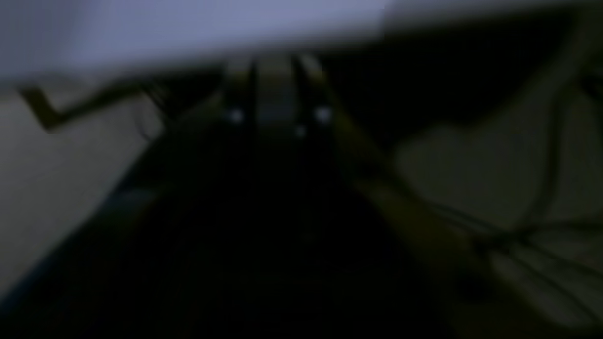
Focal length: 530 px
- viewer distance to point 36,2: 21.8 cm.
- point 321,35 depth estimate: 16.7 cm.
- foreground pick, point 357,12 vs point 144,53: Point 357,12.
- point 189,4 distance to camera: 19.0 cm.
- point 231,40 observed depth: 17.9 cm.
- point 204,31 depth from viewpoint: 18.4 cm.
